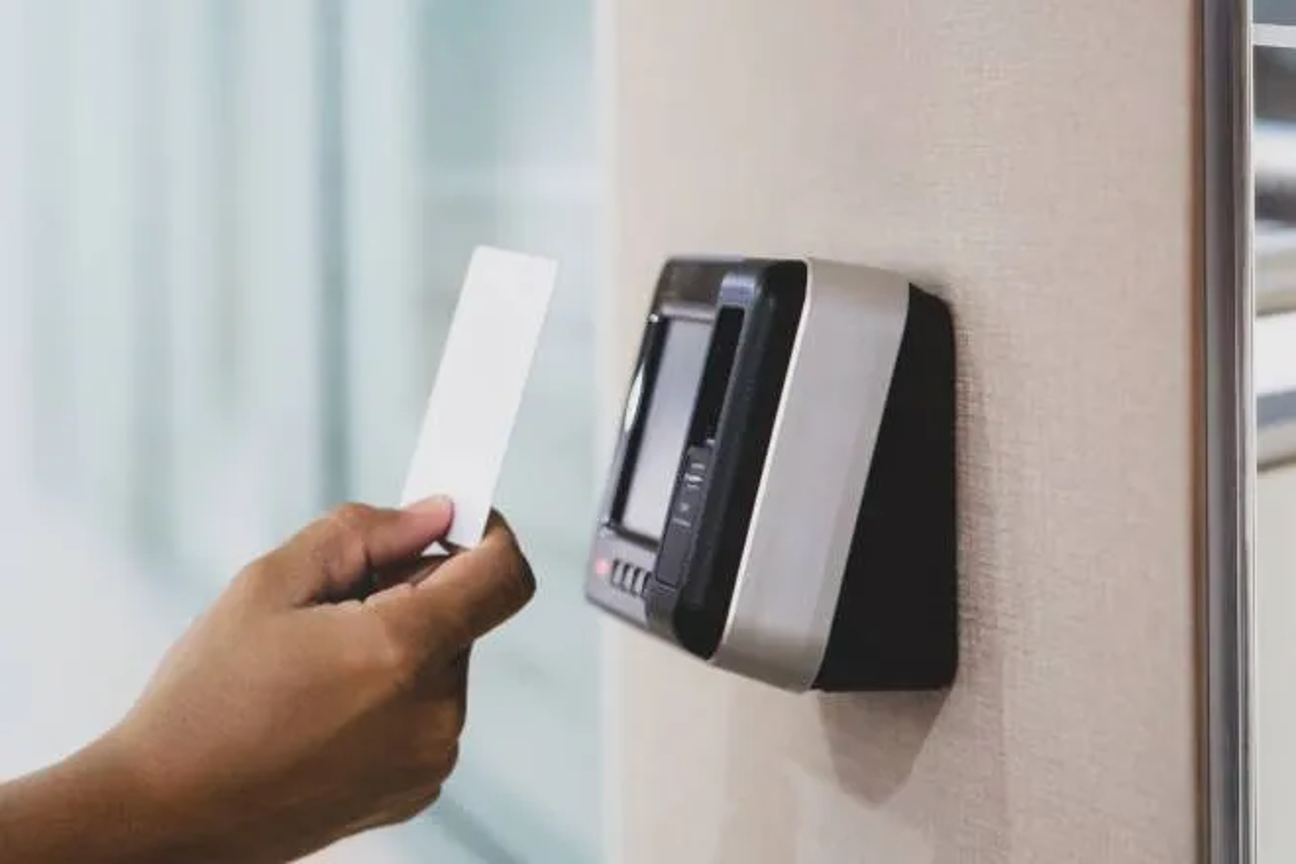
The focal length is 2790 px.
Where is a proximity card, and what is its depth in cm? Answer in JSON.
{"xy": [480, 387], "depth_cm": 84.2}
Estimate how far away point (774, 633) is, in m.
0.768
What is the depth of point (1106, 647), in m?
0.726
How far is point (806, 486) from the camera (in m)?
0.766
